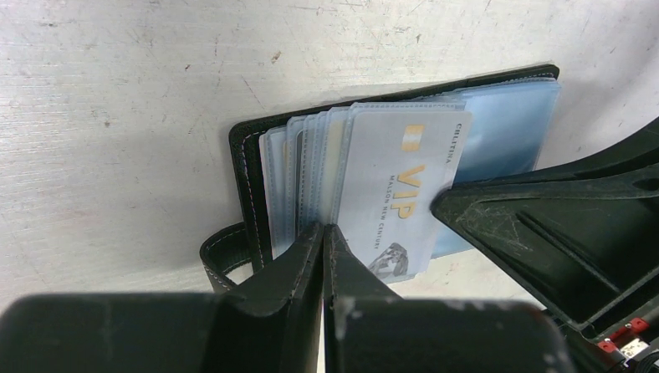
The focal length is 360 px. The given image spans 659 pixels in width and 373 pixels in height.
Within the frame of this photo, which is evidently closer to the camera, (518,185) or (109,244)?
(109,244)

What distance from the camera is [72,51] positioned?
0.090 metres

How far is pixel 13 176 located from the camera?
99mm

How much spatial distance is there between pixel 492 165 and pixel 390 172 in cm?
6.2

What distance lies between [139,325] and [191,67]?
0.089m

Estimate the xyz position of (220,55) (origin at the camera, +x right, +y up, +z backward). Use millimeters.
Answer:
(-32, 38, -106)

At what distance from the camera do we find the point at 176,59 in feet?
0.333

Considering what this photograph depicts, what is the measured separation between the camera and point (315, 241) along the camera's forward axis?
11.7cm

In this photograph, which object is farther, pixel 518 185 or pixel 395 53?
pixel 518 185

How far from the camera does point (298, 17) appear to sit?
0.361 feet

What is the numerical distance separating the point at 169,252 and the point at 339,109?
82mm

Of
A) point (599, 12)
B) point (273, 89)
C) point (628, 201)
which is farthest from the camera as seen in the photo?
point (599, 12)

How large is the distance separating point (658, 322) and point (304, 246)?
0.145 m

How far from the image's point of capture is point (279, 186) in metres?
0.132

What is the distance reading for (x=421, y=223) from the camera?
0.169 meters

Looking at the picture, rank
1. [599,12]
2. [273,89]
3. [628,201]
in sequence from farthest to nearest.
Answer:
1. [599,12]
2. [628,201]
3. [273,89]

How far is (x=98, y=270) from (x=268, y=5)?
0.344 ft

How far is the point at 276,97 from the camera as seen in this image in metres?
0.121

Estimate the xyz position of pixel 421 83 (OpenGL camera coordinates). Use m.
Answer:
(0.037, 0.041, -0.144)

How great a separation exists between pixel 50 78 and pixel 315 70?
73mm

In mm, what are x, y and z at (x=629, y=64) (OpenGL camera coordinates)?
(173, 70, -204)

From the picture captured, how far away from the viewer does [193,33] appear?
100 millimetres

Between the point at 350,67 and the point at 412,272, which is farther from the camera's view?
the point at 412,272
